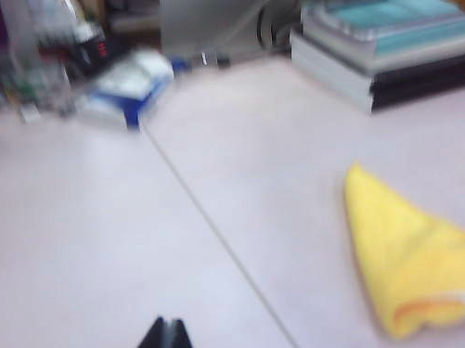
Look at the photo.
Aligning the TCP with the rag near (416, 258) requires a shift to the right.
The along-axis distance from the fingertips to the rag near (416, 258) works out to 22.2 centimetres.
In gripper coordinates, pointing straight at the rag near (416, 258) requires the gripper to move down.
